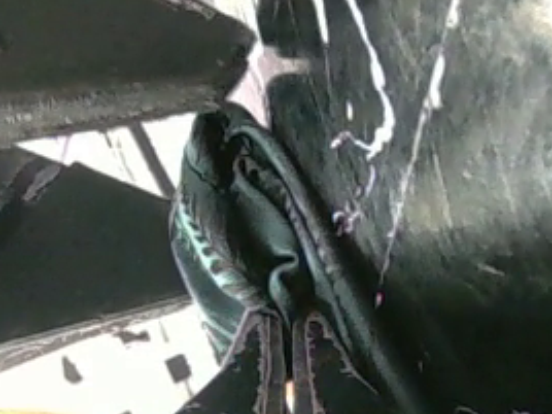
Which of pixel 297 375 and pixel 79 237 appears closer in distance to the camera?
pixel 297 375

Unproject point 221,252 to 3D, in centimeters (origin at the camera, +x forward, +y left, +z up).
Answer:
(14.4, 1.0, -0.8)

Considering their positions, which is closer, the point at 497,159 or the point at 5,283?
the point at 497,159

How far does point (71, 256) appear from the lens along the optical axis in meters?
0.178

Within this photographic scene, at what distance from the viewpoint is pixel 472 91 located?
0.226 ft

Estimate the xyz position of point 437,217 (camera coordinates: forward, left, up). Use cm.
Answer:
(8.8, -1.8, -0.1)

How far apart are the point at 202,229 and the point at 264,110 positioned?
0.025 m

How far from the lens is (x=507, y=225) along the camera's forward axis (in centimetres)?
7.3

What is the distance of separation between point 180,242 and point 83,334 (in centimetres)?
3.3

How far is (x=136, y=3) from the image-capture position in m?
0.119

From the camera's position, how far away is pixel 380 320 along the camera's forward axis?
0.124 metres

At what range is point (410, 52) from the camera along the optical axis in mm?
77

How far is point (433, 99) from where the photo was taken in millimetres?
77

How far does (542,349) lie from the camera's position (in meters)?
0.077

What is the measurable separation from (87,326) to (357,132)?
91mm

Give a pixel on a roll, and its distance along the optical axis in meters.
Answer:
[252,248], 0.145 meters

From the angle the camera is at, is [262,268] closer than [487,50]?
No

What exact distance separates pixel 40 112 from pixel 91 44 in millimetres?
12
